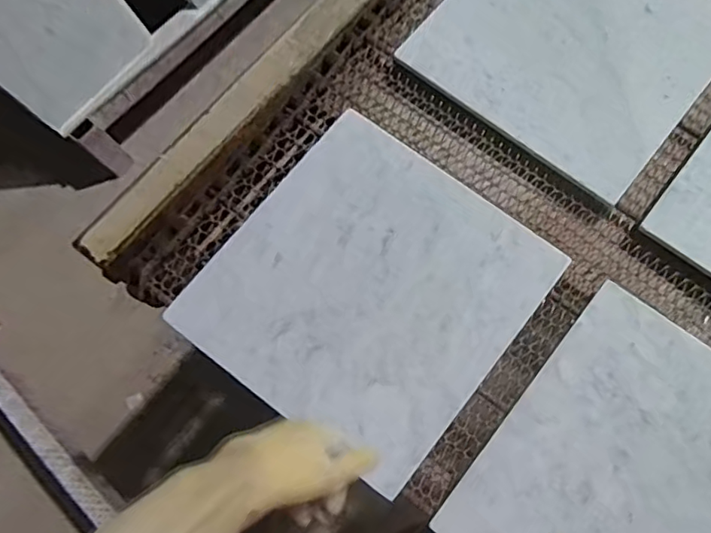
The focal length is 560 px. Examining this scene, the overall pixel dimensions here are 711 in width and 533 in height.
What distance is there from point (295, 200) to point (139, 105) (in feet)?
3.422

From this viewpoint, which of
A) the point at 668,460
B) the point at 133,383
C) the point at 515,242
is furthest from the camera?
the point at 133,383

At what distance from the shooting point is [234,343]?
597mm

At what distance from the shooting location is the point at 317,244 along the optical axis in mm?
612

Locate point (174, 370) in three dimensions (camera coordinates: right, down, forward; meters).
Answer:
(-0.395, 0.247, 1.364)

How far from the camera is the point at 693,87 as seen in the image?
1.930 feet

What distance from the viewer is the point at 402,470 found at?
0.517 metres

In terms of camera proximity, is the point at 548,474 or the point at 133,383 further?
the point at 133,383

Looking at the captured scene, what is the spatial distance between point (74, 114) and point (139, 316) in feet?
1.525

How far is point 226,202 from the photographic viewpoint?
672mm

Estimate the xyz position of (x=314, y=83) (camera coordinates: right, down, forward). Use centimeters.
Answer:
(-3.7, -20.2, 68.5)

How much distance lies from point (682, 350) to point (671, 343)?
0.50 inches

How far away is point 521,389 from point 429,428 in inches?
3.96

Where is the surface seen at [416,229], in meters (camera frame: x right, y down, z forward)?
(0.068, -0.036, 0.597)

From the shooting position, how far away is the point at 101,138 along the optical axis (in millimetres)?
1494

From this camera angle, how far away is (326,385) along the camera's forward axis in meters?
0.562

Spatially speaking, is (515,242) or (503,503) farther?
(515,242)

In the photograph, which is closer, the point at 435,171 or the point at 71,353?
the point at 435,171

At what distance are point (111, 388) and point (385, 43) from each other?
109.5cm

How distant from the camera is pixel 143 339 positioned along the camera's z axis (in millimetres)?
1451

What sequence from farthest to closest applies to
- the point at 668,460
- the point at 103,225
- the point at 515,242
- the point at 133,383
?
the point at 133,383 → the point at 103,225 → the point at 515,242 → the point at 668,460

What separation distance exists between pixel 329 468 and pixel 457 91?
16.64 inches

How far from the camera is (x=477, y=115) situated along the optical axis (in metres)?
0.627
